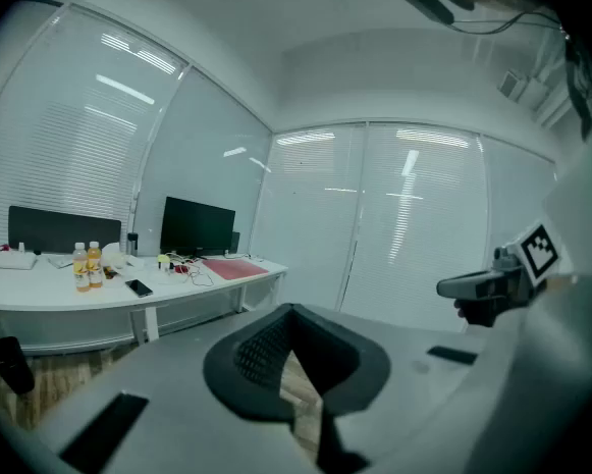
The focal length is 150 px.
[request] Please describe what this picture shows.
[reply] A wide-angle view of a room with glass partitions and blinds shows a white desk holding electronics, bottles and assorted small items, with grey and black equipment in the foreground.
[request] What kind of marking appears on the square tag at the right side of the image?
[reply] The tag bears a black-and-white, blocky square pattern resembling a fiducial marker.
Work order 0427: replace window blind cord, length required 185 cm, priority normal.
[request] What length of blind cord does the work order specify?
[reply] 185 cm
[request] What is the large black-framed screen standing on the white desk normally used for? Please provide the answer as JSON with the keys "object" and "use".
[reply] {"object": "monitor", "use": "displaying visual output from a computer"}
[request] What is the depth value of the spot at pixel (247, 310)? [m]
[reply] 1.878 m.
